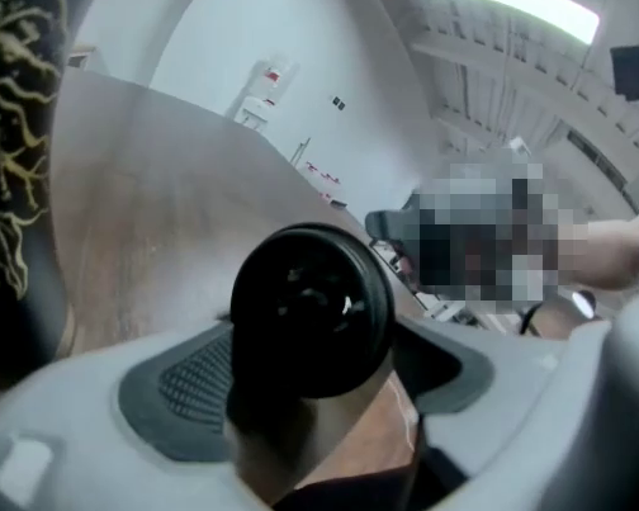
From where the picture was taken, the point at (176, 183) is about 0.160 m away.
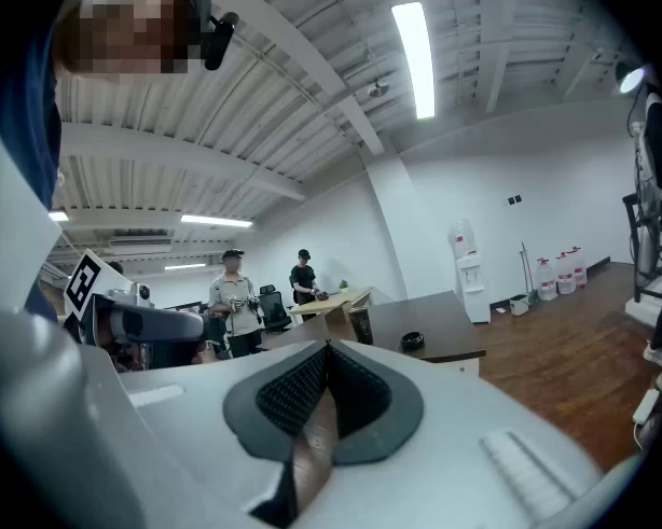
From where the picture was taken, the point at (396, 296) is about 2.297 m away.
